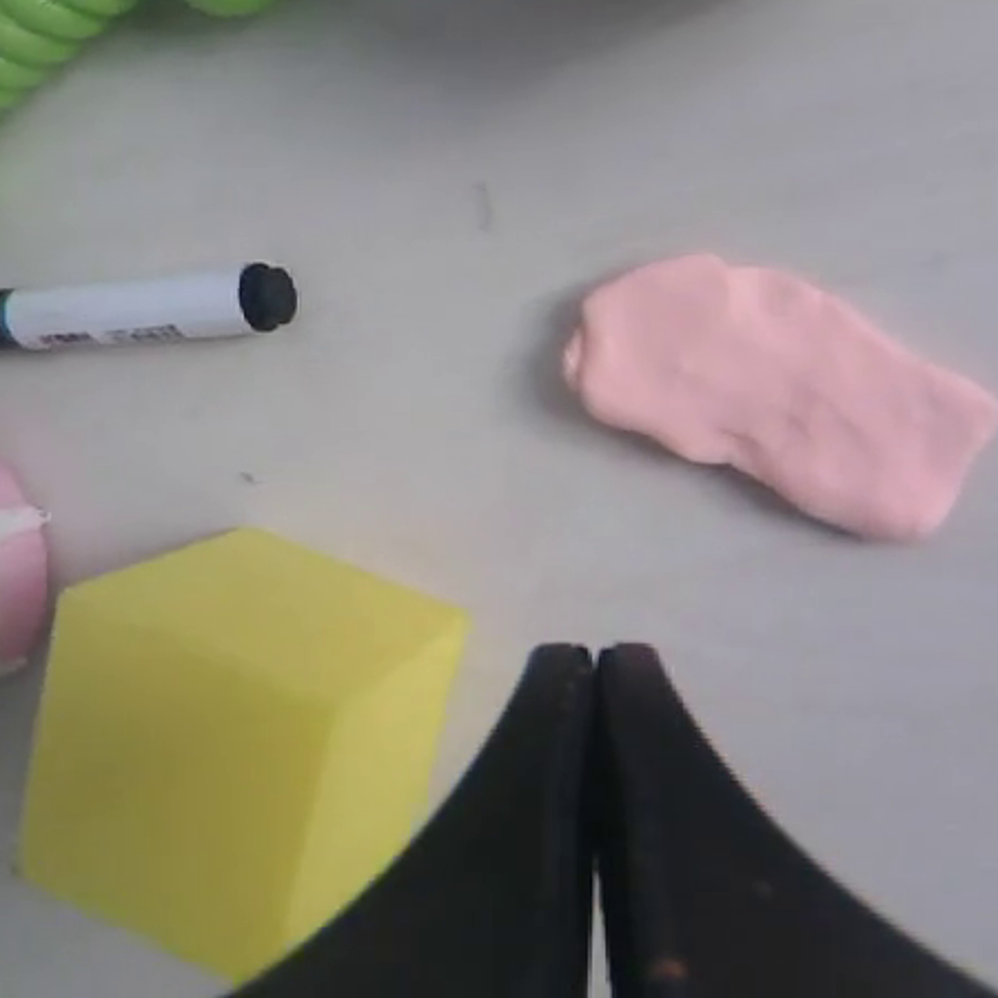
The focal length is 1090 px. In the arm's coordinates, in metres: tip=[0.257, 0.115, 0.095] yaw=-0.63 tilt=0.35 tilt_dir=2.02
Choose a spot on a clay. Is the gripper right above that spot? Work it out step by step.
Clay: pixel (744, 367)
Going straight down, the gripper lands at: (747, 490)
Offset right in the image ≈ -0.001 m
Offset up in the image ≈ 0.027 m
Image right, in the arm's axes = (cos(yaw), sin(yaw)) = (cos(-0.63), sin(-0.63)) = (0.808, -0.589)
Image up, in the arm's axes = (-sin(yaw), cos(yaw)) = (0.589, 0.808)
Move = offset right × image right + offset up × image up = -0.001 × (0.808, -0.589) + 0.027 × (0.589, 0.808) = (0.015, 0.022) m
Goal = tip + move = (0.257, 0.115) + (0.015, 0.022) = (0.272, 0.137) m
Length of the move = √(0.015² + 0.022²) = 0.027 m
Lined up (within 0.02 m)? 0.027 ≥ 0.02, so no
